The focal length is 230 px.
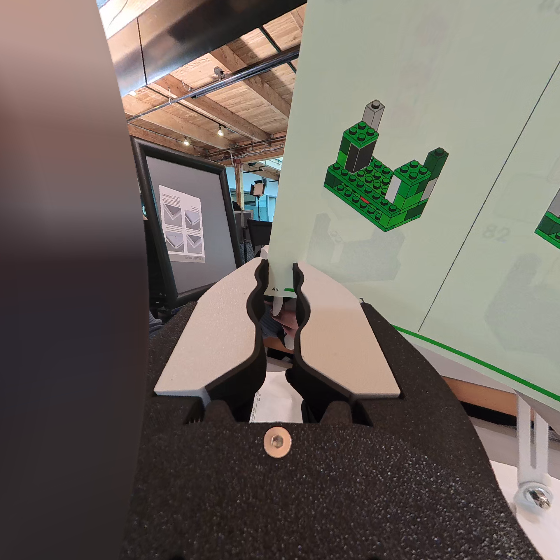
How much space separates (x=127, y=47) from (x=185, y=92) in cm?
140.3

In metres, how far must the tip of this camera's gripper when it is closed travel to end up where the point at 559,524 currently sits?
0.329

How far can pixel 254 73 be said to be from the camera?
2.999 meters

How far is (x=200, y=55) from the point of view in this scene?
6.870ft

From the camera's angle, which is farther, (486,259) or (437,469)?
(486,259)

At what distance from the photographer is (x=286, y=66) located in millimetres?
3390

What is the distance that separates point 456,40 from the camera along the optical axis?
95 mm

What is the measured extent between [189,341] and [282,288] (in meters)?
0.075

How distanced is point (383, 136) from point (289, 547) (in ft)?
0.466

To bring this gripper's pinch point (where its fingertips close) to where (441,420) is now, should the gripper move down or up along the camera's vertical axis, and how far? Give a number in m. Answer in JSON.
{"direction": "down", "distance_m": 0.044}

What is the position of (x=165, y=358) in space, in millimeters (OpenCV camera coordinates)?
(-35, 24, 71)

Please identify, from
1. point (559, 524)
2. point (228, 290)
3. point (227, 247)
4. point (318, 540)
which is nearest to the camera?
point (318, 540)

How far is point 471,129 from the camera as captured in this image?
0.102m

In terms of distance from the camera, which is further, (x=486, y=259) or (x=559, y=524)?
(x=559, y=524)

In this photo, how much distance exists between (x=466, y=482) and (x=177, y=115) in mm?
5796

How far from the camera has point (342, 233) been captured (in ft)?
0.426

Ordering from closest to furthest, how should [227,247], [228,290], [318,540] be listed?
[318,540]
[228,290]
[227,247]

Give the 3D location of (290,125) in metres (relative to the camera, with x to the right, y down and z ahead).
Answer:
(0.005, -0.077, 0.117)

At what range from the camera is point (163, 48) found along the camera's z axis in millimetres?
2196

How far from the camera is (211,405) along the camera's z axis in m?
0.059

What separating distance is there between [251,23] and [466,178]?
258.0cm

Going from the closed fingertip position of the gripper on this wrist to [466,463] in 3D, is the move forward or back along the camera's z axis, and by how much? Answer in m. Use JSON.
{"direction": "back", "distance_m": 0.093}

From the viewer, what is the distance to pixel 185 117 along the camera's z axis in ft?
14.941

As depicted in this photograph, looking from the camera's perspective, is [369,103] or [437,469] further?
[369,103]

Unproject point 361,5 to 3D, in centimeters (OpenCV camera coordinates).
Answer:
(3.5, -11.7, 10.1)

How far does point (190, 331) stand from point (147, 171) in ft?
1.534

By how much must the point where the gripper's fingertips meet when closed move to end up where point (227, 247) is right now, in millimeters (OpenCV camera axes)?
(-133, -73, 458)
